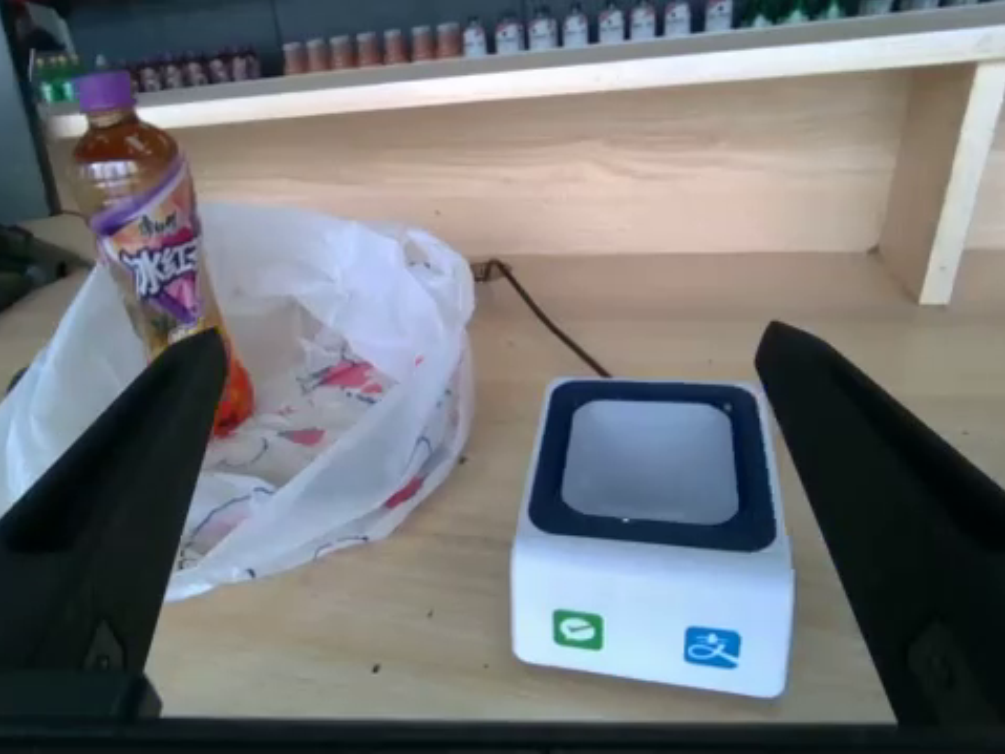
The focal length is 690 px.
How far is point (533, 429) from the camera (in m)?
0.42
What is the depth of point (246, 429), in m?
0.46
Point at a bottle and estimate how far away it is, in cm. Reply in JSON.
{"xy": [150, 246], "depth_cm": 39.5}
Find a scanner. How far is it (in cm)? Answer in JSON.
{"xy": [655, 532], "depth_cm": 25.7}
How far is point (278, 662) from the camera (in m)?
0.30
